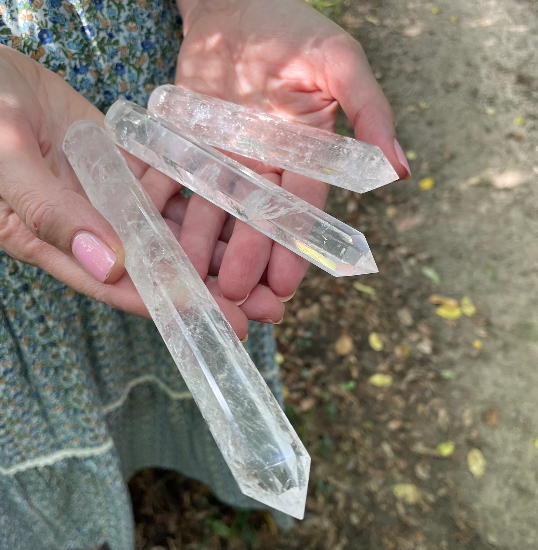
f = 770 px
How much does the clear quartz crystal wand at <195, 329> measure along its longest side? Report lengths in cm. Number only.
15.0

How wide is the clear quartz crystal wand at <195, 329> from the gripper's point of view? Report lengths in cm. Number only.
2.1

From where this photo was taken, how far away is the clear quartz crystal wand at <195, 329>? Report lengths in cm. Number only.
25.6

